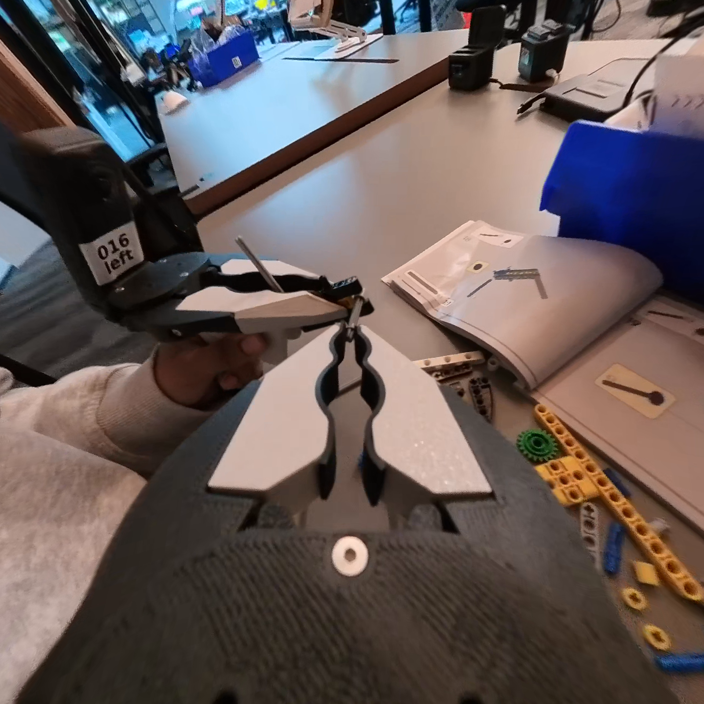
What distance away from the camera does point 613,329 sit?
214 mm

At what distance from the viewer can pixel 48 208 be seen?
15.8 cm

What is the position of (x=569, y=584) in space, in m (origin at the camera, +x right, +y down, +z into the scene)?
(0.037, 0.039, 0.050)

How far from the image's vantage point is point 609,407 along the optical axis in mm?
187

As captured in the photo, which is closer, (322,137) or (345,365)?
(345,365)

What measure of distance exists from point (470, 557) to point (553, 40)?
2.272 feet

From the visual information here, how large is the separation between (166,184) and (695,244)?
0.96 metres

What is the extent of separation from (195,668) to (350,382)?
0.712ft

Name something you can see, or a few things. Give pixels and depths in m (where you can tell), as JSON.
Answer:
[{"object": "short grey axle", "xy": [354, 316]}, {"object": "long yellow beam", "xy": [622, 506], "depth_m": 0.156}, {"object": "black beam", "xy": [345, 284], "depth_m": 0.169}, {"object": "long grey axle", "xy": [259, 266], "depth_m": 0.177}, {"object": "green gear", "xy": [536, 443], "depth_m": 0.187}]

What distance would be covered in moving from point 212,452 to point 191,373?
164 millimetres

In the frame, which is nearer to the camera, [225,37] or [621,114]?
[621,114]

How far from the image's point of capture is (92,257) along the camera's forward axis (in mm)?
181

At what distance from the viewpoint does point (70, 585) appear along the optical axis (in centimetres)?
16.7

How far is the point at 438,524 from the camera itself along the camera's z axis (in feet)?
0.19

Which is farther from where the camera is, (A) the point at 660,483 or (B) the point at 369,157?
(B) the point at 369,157

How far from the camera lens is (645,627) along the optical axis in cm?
13.4

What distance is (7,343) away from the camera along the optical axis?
7.175 ft

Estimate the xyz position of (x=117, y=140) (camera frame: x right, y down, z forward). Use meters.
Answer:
(-2.338, -2.115, 2.950)
